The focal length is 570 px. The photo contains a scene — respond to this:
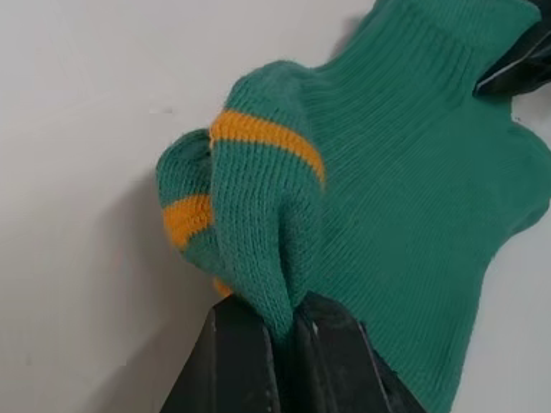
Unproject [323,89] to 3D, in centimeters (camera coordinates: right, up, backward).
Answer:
(1.4, 3.4, -17.2)

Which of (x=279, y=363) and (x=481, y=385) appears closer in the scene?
(x=279, y=363)

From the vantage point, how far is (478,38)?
0.702 ft

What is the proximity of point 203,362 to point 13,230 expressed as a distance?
52 mm

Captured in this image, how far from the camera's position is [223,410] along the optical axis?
6.1cm

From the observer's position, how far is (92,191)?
0.116 meters

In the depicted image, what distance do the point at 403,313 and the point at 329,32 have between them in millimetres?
114

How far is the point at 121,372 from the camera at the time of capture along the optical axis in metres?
0.095

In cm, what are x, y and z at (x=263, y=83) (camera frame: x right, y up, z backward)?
(-0.2, 2.1, -10.0)

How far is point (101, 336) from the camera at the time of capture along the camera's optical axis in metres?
0.097

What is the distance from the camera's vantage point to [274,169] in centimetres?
8.9

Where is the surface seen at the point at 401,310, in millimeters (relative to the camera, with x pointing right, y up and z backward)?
(31, -26, -144)

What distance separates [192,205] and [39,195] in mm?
36

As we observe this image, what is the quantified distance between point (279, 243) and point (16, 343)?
4.6 cm

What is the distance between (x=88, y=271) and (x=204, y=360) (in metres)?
0.042

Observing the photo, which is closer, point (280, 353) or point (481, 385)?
point (280, 353)

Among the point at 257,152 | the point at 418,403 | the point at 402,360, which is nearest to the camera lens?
the point at 418,403

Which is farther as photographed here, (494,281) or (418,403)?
(494,281)

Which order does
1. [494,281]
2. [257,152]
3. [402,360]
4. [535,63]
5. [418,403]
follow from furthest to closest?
[535,63] → [494,281] → [402,360] → [257,152] → [418,403]

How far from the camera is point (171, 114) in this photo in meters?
0.143

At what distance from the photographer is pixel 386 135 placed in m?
0.185

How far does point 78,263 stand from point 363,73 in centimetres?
12.2

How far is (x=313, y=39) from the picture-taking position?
0.204m
